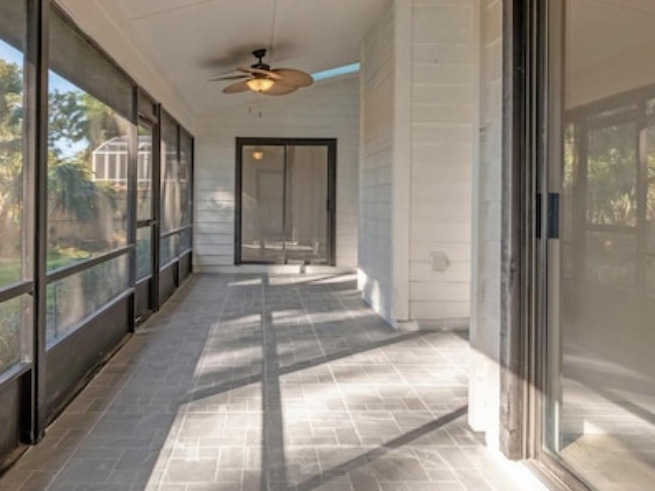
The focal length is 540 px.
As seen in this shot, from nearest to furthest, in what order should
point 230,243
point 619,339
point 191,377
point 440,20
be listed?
1. point 619,339
2. point 191,377
3. point 440,20
4. point 230,243

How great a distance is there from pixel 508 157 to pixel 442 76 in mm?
3056

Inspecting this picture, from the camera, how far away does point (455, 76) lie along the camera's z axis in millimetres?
5303

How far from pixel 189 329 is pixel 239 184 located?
4.50 meters

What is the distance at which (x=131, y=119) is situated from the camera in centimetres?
468

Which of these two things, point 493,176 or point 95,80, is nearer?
point 493,176

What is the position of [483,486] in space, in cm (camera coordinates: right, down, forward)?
(65, 103, 242)

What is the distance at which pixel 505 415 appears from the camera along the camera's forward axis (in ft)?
8.47

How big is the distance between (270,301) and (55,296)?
3727mm

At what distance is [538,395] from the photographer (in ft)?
8.09

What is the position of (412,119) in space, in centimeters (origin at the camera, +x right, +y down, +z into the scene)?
(82, -124, 532)

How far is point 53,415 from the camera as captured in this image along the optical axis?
2.87 metres

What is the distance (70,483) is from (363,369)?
88.8 inches

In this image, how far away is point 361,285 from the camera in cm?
715

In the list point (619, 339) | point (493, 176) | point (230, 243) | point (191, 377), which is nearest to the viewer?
point (619, 339)

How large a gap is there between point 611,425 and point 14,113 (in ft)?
9.82

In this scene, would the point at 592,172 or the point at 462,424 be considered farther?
the point at 462,424

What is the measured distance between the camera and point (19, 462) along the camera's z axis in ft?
7.85

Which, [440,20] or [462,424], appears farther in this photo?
[440,20]

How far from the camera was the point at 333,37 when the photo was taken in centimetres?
640

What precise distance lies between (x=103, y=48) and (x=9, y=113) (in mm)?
1488

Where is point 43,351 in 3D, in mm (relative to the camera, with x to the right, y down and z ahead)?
(-1490, 557, 2696)

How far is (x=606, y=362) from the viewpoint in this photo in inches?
91.5
